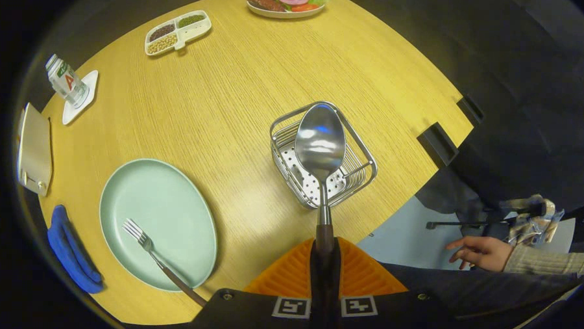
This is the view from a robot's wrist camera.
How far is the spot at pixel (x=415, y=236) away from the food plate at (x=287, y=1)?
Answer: About 133.5 cm.
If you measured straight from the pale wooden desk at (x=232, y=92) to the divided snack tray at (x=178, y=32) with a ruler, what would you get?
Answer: It comes to 28.4 cm.
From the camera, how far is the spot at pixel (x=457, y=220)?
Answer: I'd say 99.9 cm.
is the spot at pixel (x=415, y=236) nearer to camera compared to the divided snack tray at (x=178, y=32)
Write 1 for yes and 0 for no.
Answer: 0
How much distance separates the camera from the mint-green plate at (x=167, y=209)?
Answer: Looks like 23.6 cm.
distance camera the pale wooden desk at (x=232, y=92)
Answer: 31.2 cm or so.
